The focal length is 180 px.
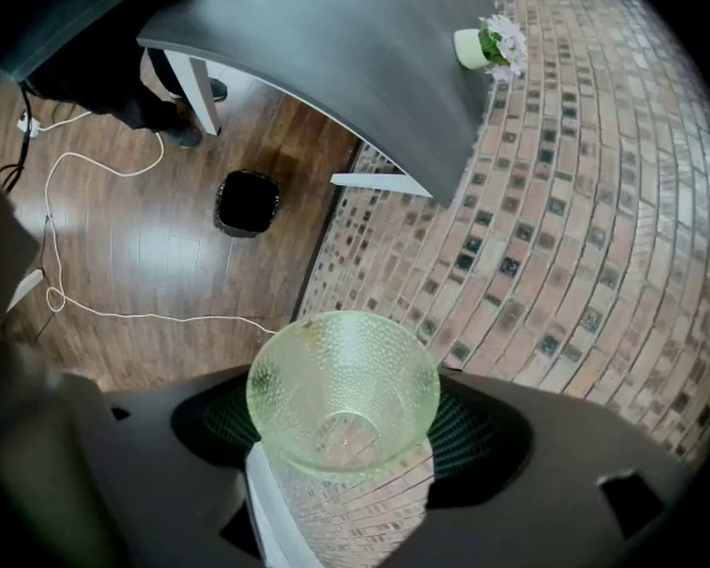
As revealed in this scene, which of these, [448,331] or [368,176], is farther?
[368,176]

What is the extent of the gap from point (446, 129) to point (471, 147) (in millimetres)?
165

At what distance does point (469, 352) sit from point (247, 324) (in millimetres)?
1314

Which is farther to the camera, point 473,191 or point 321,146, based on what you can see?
point 321,146

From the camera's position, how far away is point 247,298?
1108mm

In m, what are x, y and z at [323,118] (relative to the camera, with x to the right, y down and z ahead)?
(-0.175, -0.979, 0.851)

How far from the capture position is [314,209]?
108.1 cm

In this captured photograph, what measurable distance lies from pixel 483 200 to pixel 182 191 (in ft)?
4.315

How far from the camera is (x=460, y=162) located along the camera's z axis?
0.475 metres

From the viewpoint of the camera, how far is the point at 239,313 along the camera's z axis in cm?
112.4

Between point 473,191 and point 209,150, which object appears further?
point 209,150

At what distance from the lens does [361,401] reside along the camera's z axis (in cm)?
9.4

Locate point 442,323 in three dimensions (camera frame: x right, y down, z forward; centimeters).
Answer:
(26.5, 12.0, 53.4)

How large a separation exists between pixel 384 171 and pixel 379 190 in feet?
0.417

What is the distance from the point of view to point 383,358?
91mm

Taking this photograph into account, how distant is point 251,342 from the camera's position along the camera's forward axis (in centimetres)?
127.6

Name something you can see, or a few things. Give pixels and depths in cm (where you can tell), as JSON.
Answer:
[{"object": "black bin", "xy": [248, 204], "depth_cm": 76.0}, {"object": "wooden floor", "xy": [158, 274]}, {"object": "green dimpled glass cup", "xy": [345, 379]}, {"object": "counter", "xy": [355, 65]}]

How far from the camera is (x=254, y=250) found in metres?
1.006
